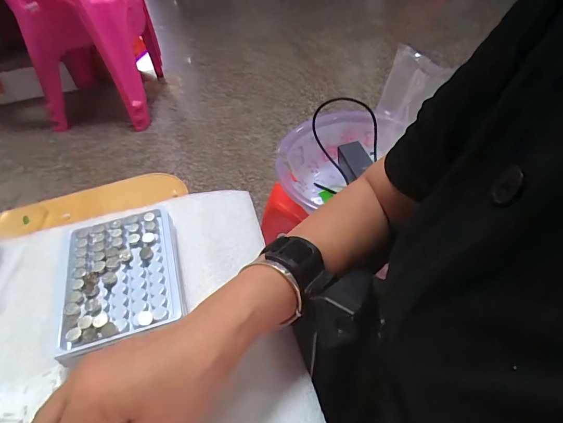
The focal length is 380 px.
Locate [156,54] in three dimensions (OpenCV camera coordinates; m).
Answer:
(-0.818, -1.030, 2.463)

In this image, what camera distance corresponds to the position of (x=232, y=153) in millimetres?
1703

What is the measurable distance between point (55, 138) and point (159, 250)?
6.014 feet

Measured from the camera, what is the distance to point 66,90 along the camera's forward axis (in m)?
2.169

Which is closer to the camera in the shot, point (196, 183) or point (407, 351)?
point (407, 351)

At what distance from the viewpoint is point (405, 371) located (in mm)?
308

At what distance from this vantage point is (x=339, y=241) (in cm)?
31.4

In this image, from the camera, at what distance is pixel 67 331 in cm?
28.7

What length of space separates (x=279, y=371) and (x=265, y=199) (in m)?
1.203

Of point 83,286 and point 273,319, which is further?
point 83,286

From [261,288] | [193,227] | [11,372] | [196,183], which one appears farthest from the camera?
[196,183]

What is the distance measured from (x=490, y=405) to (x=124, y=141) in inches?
72.04

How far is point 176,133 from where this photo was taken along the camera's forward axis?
1.859m

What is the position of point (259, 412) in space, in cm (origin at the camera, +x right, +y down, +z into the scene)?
(-1.5, 14.2, 26.5)

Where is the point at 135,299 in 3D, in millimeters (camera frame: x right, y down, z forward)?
(-120, 72, 309)

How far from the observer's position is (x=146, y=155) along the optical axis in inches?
69.48

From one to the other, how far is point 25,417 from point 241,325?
0.173m

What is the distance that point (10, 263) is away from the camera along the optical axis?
0.360 meters

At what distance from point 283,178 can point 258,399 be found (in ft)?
1.588

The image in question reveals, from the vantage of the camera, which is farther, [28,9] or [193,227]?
[28,9]

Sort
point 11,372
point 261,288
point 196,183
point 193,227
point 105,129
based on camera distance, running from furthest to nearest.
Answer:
point 105,129 → point 196,183 → point 193,227 → point 11,372 → point 261,288

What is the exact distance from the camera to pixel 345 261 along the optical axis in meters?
0.307

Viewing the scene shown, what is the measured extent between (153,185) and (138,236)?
0.408 feet
